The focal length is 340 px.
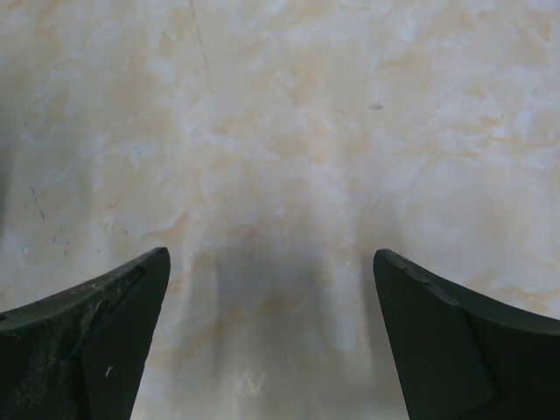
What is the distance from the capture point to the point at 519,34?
0.19m

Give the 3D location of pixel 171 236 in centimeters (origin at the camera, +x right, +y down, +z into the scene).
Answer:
(-5.7, 1.3, 18.0)

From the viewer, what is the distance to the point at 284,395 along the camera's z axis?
151 millimetres

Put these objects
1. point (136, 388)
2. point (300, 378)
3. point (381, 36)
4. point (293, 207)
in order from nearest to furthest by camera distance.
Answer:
point (136, 388) < point (300, 378) < point (293, 207) < point (381, 36)

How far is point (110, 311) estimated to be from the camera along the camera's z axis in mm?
98

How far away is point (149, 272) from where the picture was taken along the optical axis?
0.423 feet

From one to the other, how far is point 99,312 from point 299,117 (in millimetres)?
142

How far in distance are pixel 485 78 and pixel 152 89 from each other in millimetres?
193

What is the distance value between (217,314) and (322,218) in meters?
0.07

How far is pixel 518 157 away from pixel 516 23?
0.271 feet

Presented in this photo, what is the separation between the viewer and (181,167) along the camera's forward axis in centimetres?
19.2

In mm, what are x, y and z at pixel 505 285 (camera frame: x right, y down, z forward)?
(102, 33, 153)

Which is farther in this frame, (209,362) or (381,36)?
(381,36)

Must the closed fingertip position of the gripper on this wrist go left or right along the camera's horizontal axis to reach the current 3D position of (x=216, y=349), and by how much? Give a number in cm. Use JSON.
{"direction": "left", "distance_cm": 2.6}

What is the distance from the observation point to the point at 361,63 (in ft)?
0.64

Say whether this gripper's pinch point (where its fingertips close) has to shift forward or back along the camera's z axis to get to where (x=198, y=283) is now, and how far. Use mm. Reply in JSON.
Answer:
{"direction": "forward", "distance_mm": 22}

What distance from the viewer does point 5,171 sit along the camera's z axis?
0.21 m

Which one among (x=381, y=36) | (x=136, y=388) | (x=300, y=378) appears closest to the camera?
(x=136, y=388)

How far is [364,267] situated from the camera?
0.536 feet

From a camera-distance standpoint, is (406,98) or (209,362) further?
(406,98)

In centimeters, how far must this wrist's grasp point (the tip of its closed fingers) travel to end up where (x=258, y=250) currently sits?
2.4

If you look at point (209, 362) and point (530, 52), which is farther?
point (530, 52)

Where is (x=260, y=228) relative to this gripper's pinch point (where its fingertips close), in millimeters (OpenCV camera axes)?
(-6, -12, 27)

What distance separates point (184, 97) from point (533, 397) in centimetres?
20.7

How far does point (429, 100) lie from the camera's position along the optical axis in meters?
0.18

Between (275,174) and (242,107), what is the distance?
48 mm

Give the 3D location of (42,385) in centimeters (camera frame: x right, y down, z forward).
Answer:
(-4.9, 3.5, 7.0)
